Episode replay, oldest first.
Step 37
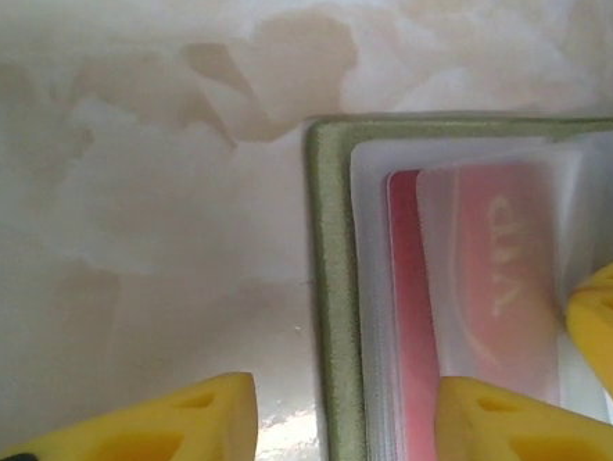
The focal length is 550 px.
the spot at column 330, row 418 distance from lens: 5 inches
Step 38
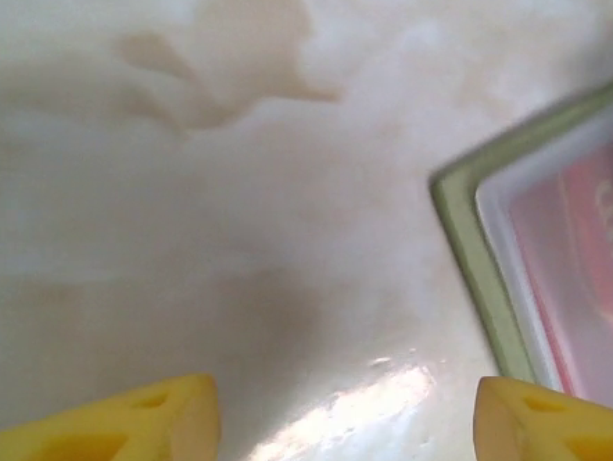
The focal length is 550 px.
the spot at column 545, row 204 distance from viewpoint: 5 inches
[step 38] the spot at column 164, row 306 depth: 4 inches
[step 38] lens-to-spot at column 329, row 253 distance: 5 inches
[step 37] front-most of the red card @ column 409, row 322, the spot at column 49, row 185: the spot at column 49, row 185
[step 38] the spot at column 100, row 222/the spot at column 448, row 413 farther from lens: the spot at column 448, row 413
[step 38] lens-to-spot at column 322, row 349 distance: 5 inches
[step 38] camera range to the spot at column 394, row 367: 5 inches
